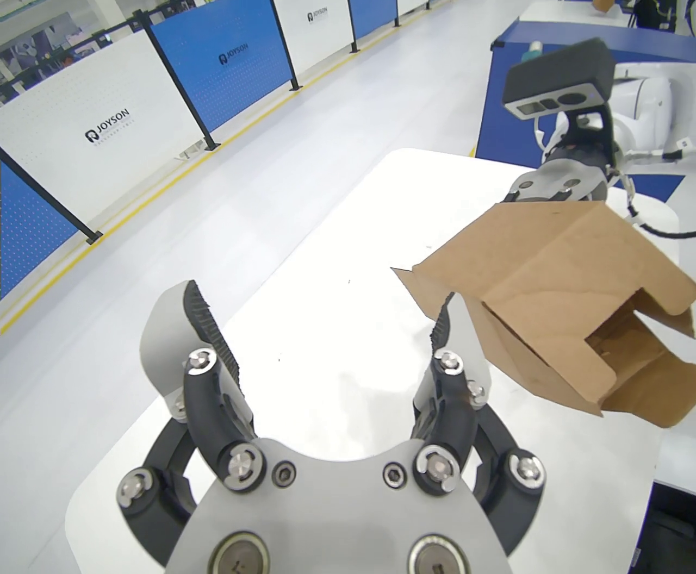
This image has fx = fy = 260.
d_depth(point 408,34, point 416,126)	1.7 m.
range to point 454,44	3.1 m.
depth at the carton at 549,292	0.1 m.
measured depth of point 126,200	2.3 m.
